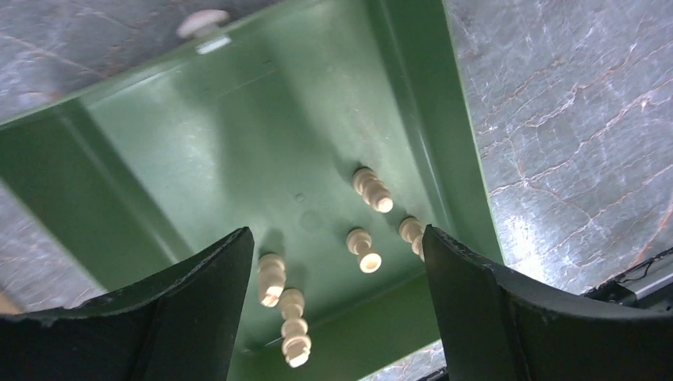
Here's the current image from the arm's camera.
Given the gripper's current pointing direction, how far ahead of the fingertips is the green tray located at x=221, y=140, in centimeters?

6.5 cm along the approach axis.

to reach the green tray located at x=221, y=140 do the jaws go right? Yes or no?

No

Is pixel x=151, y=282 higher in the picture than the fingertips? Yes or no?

No.

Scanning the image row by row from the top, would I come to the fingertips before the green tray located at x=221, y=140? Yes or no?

No.

